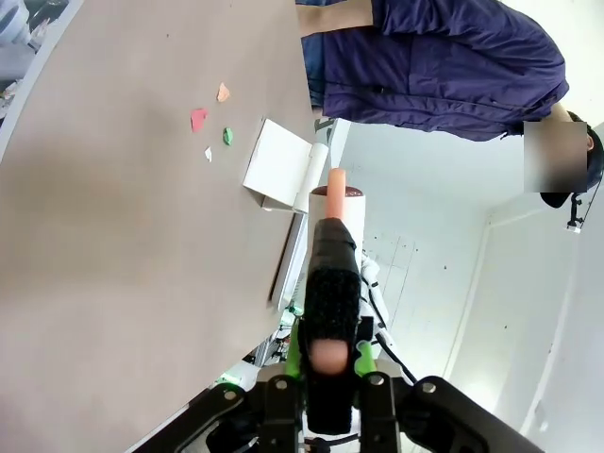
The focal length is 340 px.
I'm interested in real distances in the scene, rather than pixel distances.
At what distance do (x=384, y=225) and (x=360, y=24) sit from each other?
3395 millimetres

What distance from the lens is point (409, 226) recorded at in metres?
3.85

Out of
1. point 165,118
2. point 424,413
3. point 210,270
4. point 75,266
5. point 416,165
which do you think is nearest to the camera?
point 424,413

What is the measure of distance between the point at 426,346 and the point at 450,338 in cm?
30.4

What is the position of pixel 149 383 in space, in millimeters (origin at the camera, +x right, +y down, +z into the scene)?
(-166, 166, 324)

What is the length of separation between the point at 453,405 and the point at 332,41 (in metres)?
0.80

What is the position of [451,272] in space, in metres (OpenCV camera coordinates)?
(1.729, 0.469, 3.678)

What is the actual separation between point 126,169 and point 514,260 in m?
3.36

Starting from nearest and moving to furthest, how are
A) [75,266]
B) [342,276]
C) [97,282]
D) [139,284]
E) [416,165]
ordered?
[342,276]
[75,266]
[97,282]
[139,284]
[416,165]

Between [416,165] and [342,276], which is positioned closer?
[342,276]

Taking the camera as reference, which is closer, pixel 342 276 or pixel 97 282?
pixel 342 276

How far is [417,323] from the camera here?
12.025 feet

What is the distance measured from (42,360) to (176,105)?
0.21m

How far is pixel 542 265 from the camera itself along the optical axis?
2.31 m

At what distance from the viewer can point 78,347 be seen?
0.20 metres

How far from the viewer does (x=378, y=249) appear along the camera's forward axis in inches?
152.93

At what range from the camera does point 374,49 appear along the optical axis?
68.6 cm

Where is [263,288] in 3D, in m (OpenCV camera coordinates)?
(-0.089, 0.133, 0.792)

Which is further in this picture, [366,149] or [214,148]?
[366,149]

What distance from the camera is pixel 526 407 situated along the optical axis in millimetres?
1864

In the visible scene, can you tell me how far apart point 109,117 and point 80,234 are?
0.07 meters

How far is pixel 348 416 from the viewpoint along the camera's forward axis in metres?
0.11

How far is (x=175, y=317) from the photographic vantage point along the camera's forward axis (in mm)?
359
